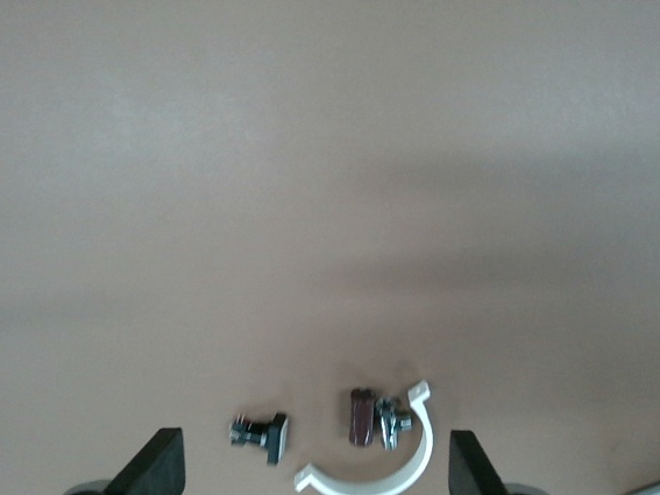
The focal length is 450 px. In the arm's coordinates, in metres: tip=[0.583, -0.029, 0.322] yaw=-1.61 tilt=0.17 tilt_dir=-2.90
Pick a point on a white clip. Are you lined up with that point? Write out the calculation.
White clip: pixel (371, 493)
Where the gripper would land: (320, 267)
Offset right in the picture ≈ 0.055 m
Offset up in the picture ≈ -0.282 m
Picture right, in the arm's axes = (cos(yaw), sin(yaw)) = (cos(-1.61), sin(-1.61)) = (-0.039, -0.999)
Picture up, in the arm's axes = (-sin(yaw), cos(yaw)) = (0.999, -0.039)
Move = offset right * picture right + offset up * picture up = 0.055 * (-0.039, -0.999) + (-0.282) * (0.999, -0.039) = (-0.284, -0.044) m
Target = tip + move = (0.583, -0.029) + (-0.284, -0.044) = (0.299, -0.073) m
Distance to move = sqrt((-0.284)^2 + (-0.044)^2) = 0.287 m
Lined up (within 0.02 m)? 0.287 >= 0.02, so no
